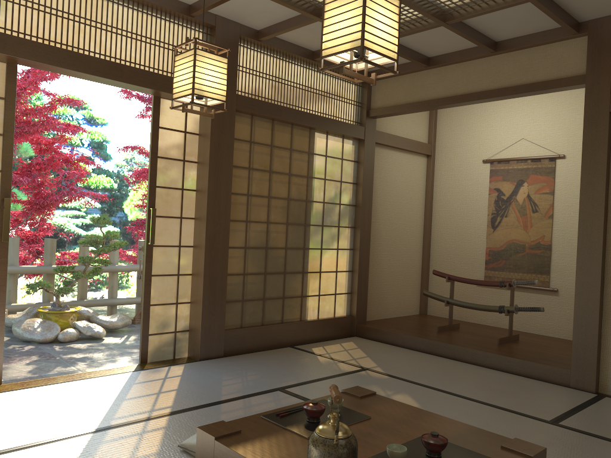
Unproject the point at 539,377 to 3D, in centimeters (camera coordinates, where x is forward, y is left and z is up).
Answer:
(451, -199, -127)

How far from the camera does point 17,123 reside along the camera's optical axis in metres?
6.08

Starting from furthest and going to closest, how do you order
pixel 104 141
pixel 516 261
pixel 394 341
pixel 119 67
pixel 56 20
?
pixel 104 141 → pixel 516 261 → pixel 394 341 → pixel 119 67 → pixel 56 20

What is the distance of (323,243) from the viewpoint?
570 cm

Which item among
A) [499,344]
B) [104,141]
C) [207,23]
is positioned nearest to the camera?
[207,23]

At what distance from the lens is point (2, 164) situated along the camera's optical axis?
12.0 feet

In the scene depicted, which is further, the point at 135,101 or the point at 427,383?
the point at 135,101

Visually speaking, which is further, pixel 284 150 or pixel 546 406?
pixel 284 150

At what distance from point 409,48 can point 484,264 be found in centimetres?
278

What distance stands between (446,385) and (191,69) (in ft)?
9.92

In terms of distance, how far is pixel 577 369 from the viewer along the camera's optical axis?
168 inches

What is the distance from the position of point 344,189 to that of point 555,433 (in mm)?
3335

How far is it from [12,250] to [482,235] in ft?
18.1

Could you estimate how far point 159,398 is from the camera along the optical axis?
354 cm

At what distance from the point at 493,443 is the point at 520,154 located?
15.3 feet

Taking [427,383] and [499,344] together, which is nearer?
[427,383]

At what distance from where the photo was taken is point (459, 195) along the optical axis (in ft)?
21.9

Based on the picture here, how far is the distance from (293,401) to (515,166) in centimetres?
406

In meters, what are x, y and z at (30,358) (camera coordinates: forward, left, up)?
(4.77, 2.48, -1.16)

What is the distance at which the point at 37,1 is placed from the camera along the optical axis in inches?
145

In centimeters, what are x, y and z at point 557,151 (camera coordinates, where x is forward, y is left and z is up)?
(584, -278, 85)

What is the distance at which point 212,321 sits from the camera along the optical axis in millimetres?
4644

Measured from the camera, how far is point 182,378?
401 cm
